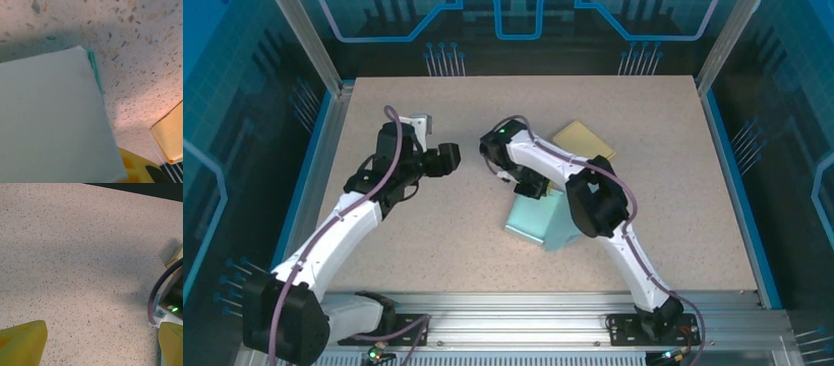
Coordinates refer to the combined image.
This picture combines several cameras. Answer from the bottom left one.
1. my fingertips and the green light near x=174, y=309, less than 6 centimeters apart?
No
